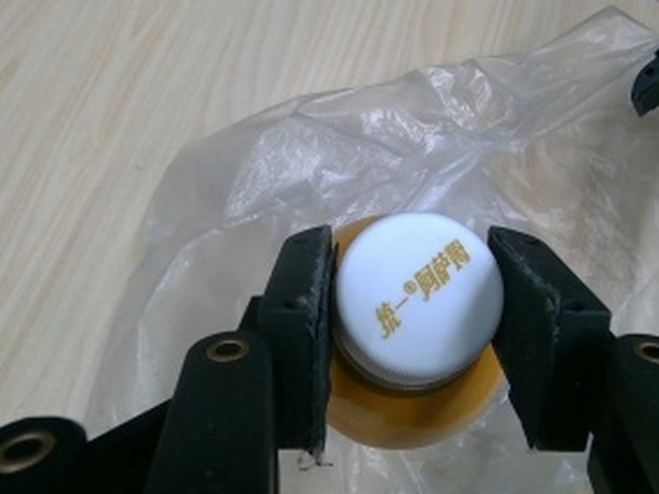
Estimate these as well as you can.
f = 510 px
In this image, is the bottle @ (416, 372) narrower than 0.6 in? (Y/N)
N
